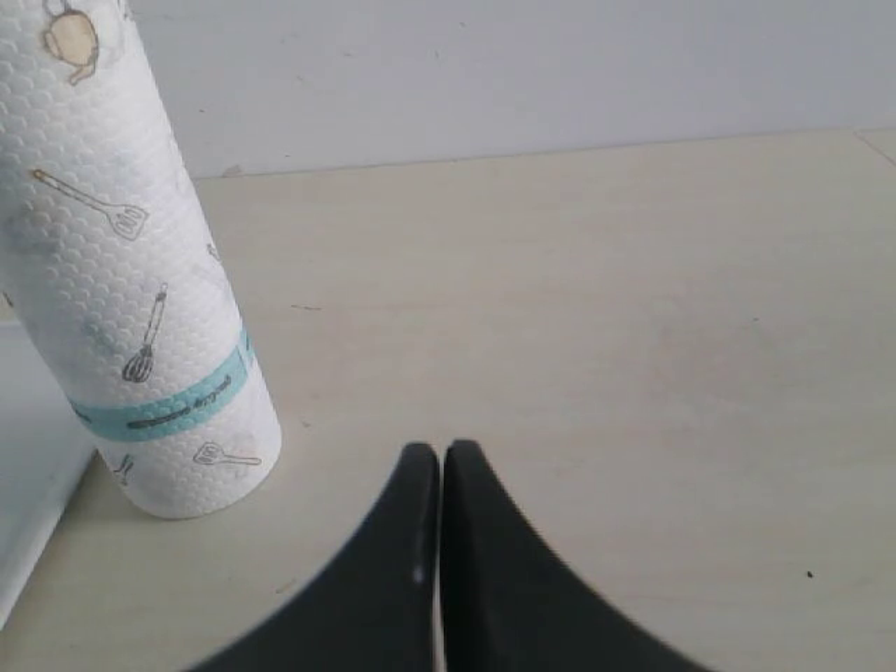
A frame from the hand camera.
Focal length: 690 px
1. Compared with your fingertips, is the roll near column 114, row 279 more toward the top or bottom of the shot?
top
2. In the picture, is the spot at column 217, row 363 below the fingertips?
no
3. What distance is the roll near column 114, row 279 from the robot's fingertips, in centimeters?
18.8
